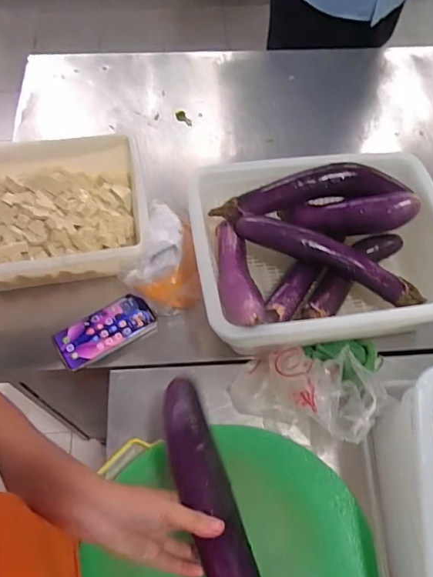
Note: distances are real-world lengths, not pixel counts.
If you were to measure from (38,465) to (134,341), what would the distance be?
1.094 ft

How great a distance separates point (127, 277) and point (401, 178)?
471 millimetres

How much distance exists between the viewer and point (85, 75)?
1126mm

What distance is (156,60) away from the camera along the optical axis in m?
1.128

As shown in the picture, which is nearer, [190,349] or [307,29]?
[190,349]

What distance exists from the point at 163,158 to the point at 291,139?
0.925 feet

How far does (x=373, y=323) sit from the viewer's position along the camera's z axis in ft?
1.992

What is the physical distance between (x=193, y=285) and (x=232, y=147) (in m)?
0.397

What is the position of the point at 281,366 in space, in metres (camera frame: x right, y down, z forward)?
(0.091, 0.110, 0.625)

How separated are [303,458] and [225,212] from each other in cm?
40.7

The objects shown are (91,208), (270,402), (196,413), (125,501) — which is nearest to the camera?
(125,501)

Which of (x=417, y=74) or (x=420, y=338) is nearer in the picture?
(x=420, y=338)

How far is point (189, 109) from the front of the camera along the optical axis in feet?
3.460

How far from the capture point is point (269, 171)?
0.755 metres

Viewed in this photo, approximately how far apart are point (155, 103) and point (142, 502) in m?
0.904

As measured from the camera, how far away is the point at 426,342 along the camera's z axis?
2.409ft

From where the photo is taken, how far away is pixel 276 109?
107.2 centimetres

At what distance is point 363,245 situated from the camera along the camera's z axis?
2.506ft

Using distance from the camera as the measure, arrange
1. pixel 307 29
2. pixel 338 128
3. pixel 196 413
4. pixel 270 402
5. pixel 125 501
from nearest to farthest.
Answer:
pixel 125 501 < pixel 196 413 < pixel 270 402 < pixel 338 128 < pixel 307 29

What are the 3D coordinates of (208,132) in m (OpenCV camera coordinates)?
(-0.017, -0.340, 1.007)

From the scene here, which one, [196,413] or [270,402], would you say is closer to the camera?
[196,413]

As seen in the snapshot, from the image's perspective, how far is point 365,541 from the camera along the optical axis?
1.851 feet

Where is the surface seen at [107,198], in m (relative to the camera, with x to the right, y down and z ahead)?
(-0.202, -0.165, 0.848)
